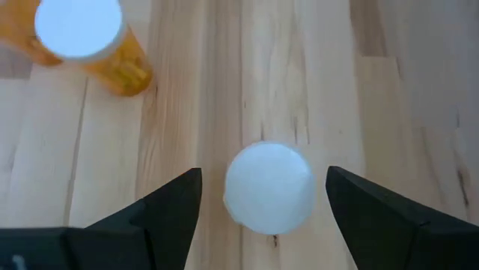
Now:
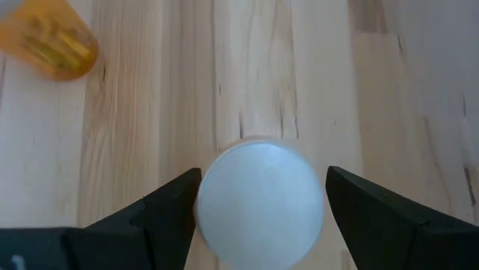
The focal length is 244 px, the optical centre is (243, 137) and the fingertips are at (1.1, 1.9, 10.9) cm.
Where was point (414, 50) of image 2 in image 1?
[411, 70]
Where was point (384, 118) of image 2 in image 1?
[384, 128]
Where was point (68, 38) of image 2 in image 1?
[133, 66]
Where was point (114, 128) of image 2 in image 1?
[163, 134]
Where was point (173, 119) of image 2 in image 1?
[208, 127]
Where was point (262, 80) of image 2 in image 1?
[279, 96]
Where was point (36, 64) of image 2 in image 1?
[110, 84]
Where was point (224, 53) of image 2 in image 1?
[249, 76]
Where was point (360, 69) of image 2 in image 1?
[363, 87]
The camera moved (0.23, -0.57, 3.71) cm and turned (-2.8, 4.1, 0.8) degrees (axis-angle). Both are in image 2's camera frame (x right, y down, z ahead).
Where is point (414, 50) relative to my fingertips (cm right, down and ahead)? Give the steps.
Same point in image 1: (411, 70)
Lens distortion: small
Without the rotation = (411, 70) rotated by (2.8, -4.1, -0.8) degrees = (388, 58)
Shift in x = 388 - 414 = -26 px
Pixels from centre = 388 - 243 = 145 px
Depth = (focal length * move right - pixels from centre * move ahead) / shift = (244 * 0.23 - 145 * 3.71) / (-26) = (56.12 - 537.95) / (-26) = -481.83 / (-26) = 18.5 cm
Right of the camera = (x - centre x) * depth / focal length = (414 - 243) * 18.5 / 244 = 13.0 cm
Down from the camera = (y - centre y) * depth / focal length = (50 - 137) * 18.5 / 244 = -6.6 cm
From the fingertips = (right, down, depth) - fingertips = (13.0, -6.6, 18.5) - (1.1, 1.9, 10.9) = (11.9, -8.5, 7.6) cm
Is that point where the fingertips would close? no
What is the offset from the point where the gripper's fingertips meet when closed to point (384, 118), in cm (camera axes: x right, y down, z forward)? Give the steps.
Same point in image 1: (384, 128)
Lens distortion: small
Without the rotation = (384, 128) rotated by (2.8, -4.1, -0.8) degrees = (362, 115)
Shift in x = 362 - 384 = -22 px
Pixels from centre = 362 - 243 = 119 px
Depth = (focal length * move right - pixels from centre * move ahead) / shift = (244 * 0.23 - 119 * 3.71) / (-22) = (56.12 - 441.49) / (-22) = -385.37 / (-22) = 17.5 cm
Right of the camera = (x - centre x) * depth / focal length = (384 - 243) * 17.5 / 244 = 10.1 cm
Down from the camera = (y - centre y) * depth / focal length = (118 - 137) * 17.5 / 244 = -1.4 cm
From the fingertips = (right, down, depth) - fingertips = (10.1, -1.4, 17.5) - (1.1, 1.9, 10.9) = (9.0, -3.3, 6.6) cm
Is that point where the fingertips would close? no
